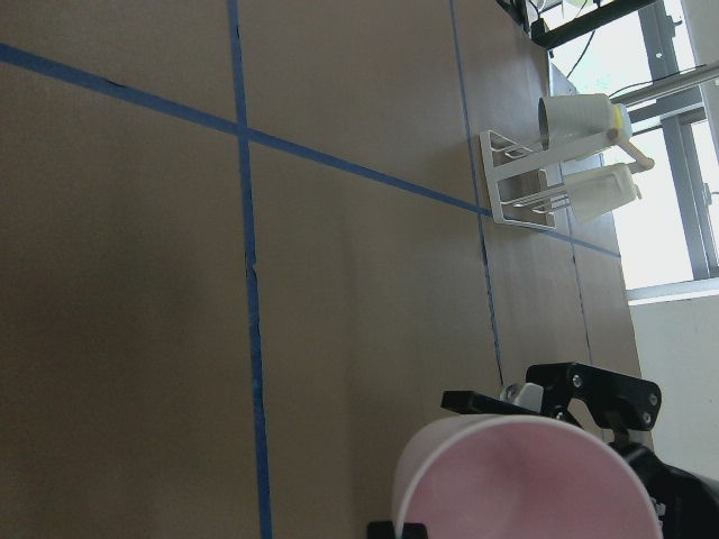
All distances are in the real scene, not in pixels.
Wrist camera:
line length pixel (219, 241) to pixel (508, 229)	51.6 cm
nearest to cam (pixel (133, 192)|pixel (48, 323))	pixel (48, 323)
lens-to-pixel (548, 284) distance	86.5 cm
